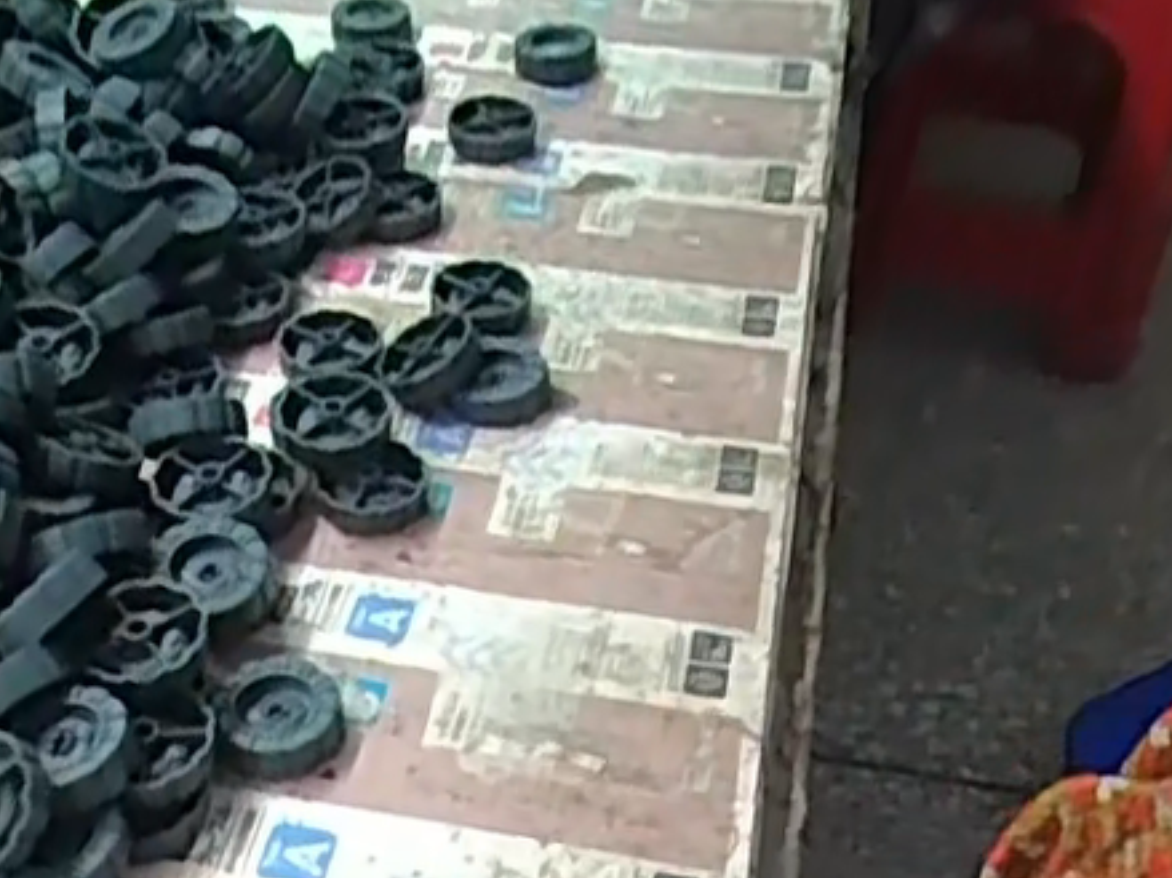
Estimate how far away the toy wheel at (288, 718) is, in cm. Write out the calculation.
Endpoints: (216, 719), (347, 719)
True size ≈ 3.9 cm
Size in pixels = 347 − 216 = 131 px
Focal length ≈ 1580 px
Distance = focal length × true size ÷ size in pixels = 1580 × 3.9 ÷ 131 = 47.0 cm
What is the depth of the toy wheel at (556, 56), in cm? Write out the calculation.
Endpoints: (513, 56), (598, 56)
True size ≈ 3.7 cm
Size in pixels = 598 − 513 = 85 px
Distance = focal length × true size ÷ size in pixels = 1580 × 3.7 ÷ 85 = 68.8 cm
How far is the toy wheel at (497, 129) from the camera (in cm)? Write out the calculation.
Endpoints: (446, 129), (536, 129)
True size ≈ 3.7 cm
Size in pixels = 536 − 446 = 90 px
Distance = focal length × true size ÷ size in pixels = 1580 × 3.7 ÷ 90 = 65.0 cm
